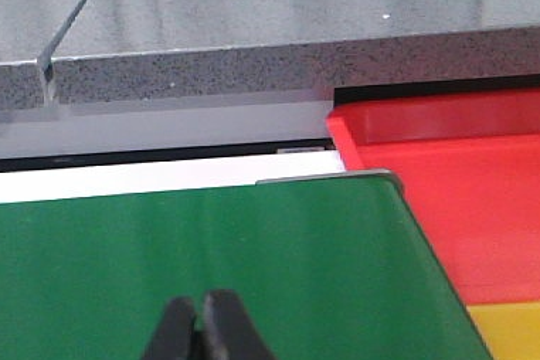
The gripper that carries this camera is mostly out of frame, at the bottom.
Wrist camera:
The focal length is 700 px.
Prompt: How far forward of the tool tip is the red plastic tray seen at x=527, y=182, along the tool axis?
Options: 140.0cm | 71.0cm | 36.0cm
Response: 36.0cm

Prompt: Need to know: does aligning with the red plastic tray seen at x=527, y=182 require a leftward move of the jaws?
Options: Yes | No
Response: No

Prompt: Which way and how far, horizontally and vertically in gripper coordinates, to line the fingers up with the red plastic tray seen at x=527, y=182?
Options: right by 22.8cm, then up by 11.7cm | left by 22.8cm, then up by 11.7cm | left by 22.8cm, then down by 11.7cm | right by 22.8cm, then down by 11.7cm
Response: right by 22.8cm, then down by 11.7cm

